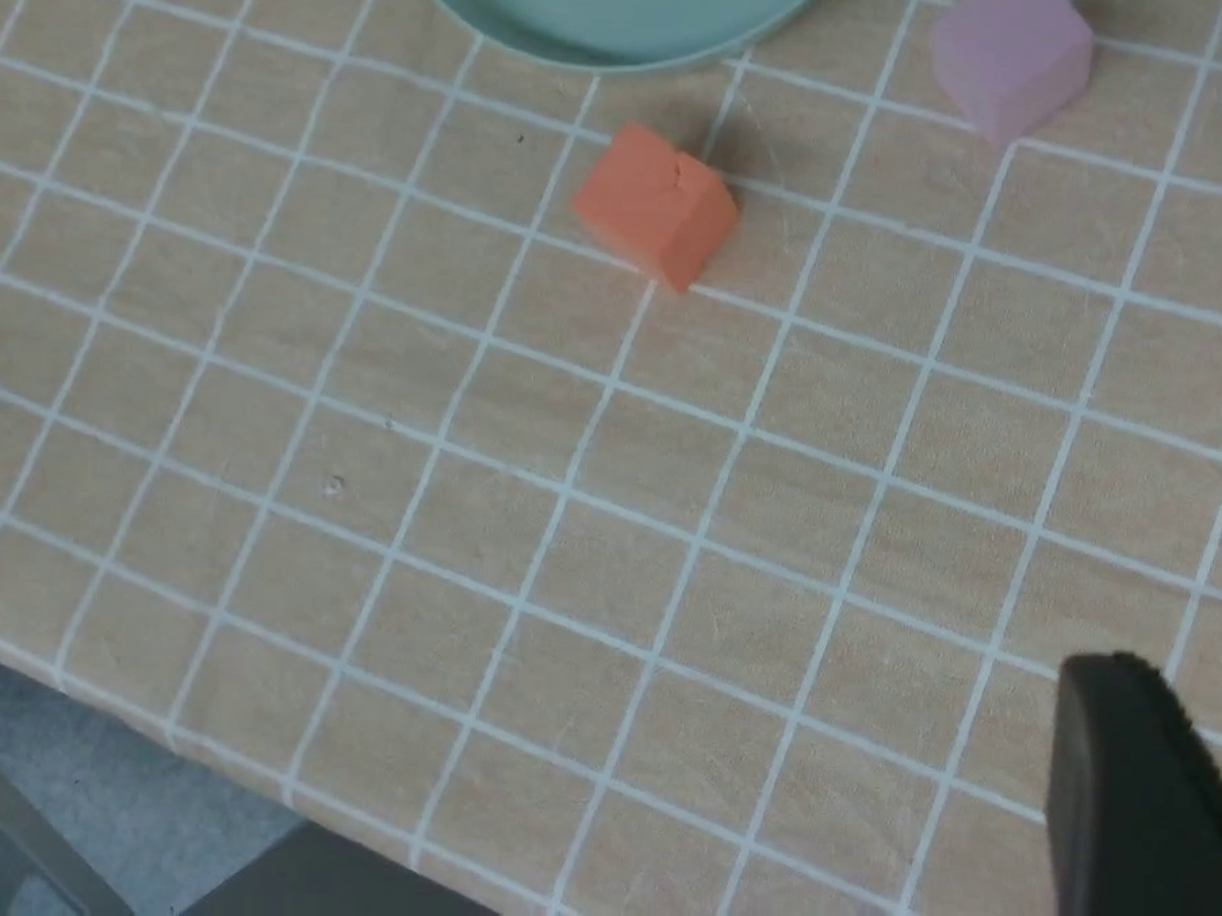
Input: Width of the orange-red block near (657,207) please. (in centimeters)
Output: 4.7 cm
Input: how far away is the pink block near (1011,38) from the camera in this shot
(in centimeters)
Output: 36.8 cm
